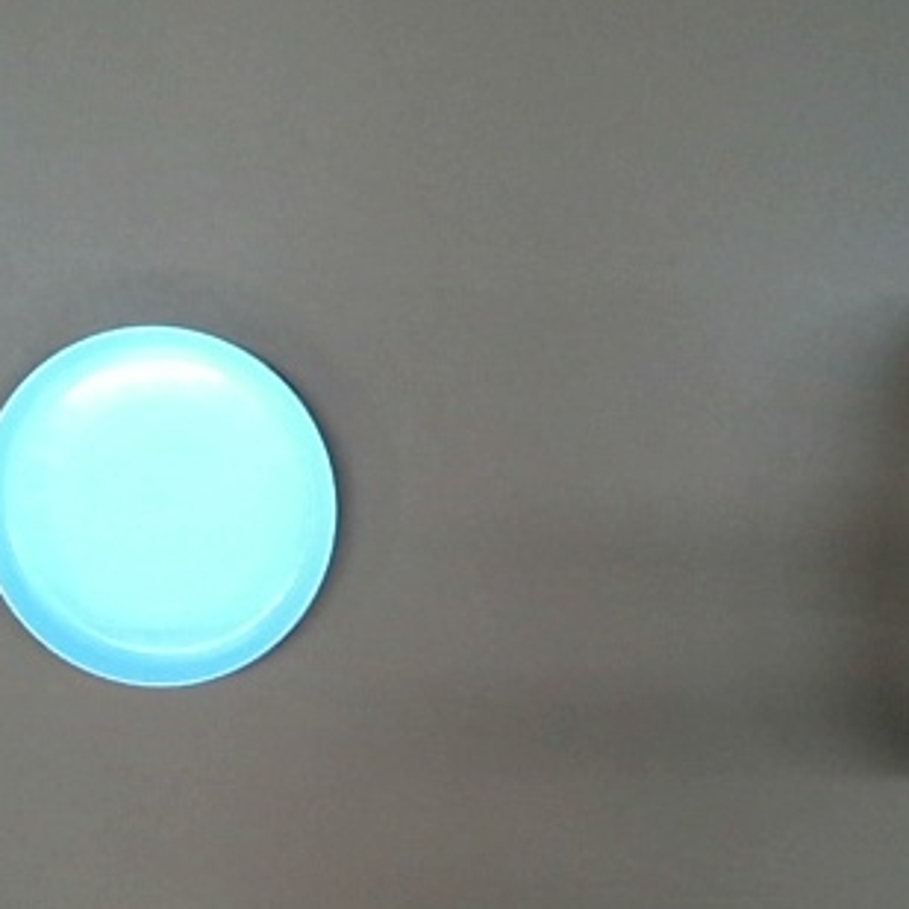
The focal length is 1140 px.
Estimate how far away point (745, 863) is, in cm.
63.6
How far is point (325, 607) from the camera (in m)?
0.614
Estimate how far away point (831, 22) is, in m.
0.559
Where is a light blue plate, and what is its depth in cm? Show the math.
Position in the image: (157, 483)
Edges: (155, 328), (155, 683)
Size in the image = 683 - 328 = 355 px
Actual size ≈ 18.5 cm
Depth = focal length · actual size / size in the image = 1140 · 18.5 / 355 = 59.4 cm
